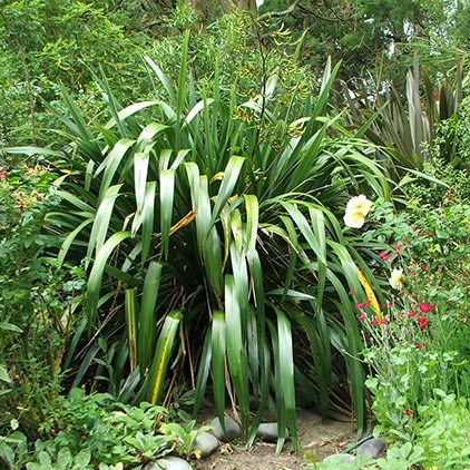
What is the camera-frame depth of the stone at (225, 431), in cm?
223.3
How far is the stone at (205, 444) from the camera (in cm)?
211.1
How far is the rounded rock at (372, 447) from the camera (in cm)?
207.2
